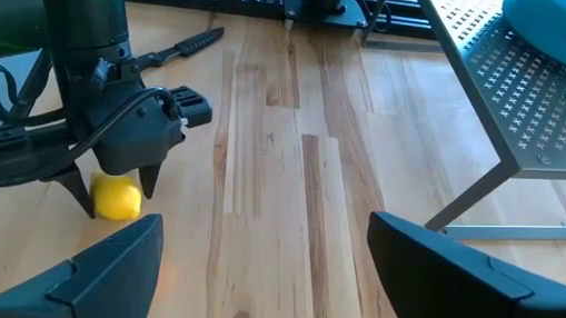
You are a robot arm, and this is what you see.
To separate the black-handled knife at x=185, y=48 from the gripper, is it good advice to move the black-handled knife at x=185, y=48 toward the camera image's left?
yes
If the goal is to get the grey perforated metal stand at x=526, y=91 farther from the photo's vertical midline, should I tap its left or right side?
left
